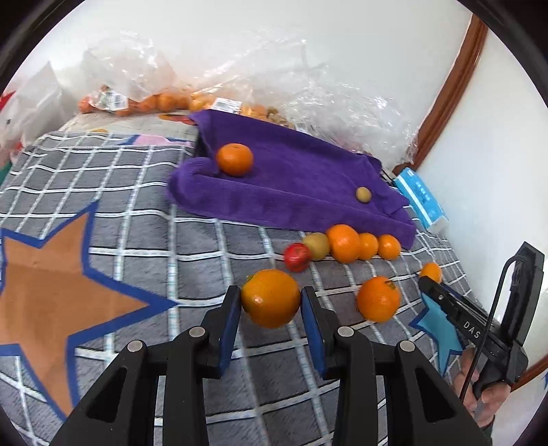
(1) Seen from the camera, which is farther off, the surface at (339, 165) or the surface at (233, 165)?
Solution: The surface at (339, 165).
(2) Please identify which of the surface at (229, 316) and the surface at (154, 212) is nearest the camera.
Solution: The surface at (229, 316).
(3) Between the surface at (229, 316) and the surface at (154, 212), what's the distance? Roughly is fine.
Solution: 12 cm.
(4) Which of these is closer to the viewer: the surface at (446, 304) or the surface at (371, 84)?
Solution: The surface at (446, 304).
